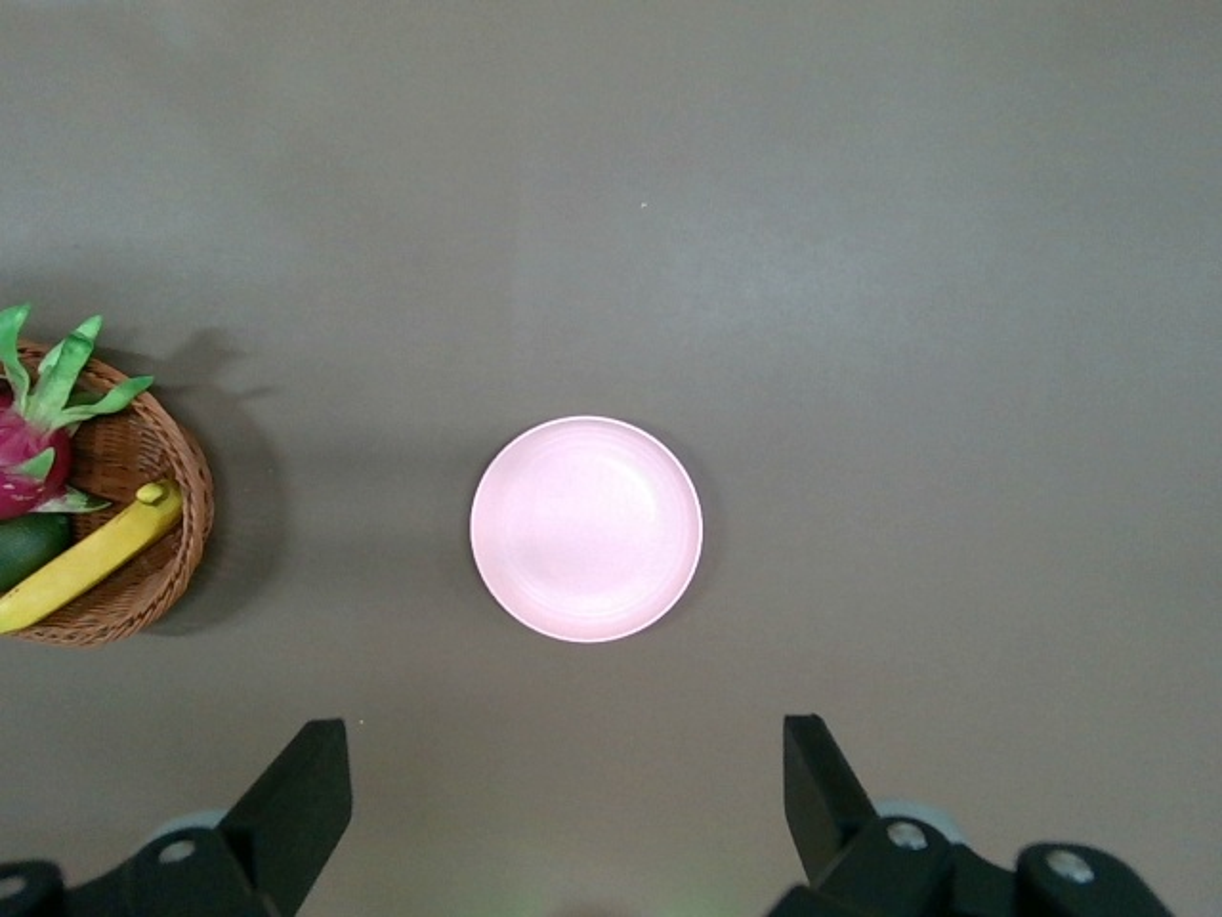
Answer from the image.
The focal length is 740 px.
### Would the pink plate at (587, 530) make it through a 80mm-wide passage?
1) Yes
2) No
2

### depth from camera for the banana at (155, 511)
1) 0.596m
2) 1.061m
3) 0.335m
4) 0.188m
1

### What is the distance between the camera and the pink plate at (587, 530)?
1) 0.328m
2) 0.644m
2

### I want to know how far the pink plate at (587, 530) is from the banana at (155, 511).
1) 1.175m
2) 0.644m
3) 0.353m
3

